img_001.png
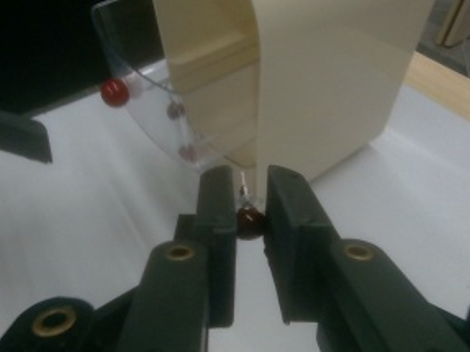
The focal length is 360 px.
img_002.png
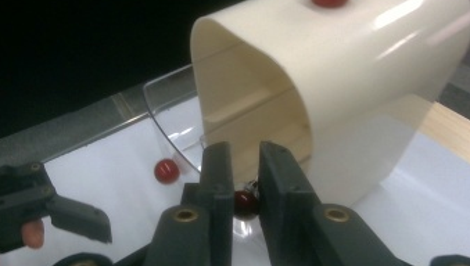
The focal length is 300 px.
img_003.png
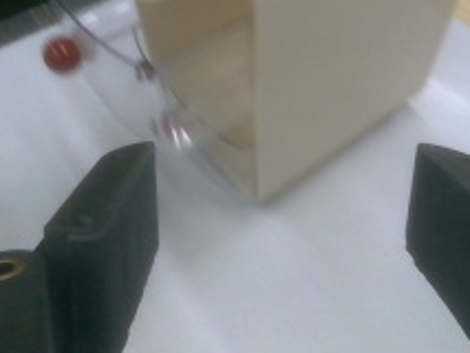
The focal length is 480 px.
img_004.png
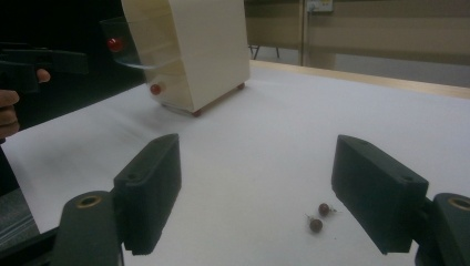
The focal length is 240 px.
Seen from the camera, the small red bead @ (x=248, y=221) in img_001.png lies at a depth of 95 mm.
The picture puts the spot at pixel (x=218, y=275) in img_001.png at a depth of 77 mm.
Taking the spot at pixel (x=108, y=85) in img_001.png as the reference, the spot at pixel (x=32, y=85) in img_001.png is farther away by 999 mm.
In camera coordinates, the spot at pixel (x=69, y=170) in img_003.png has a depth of 343 mm.
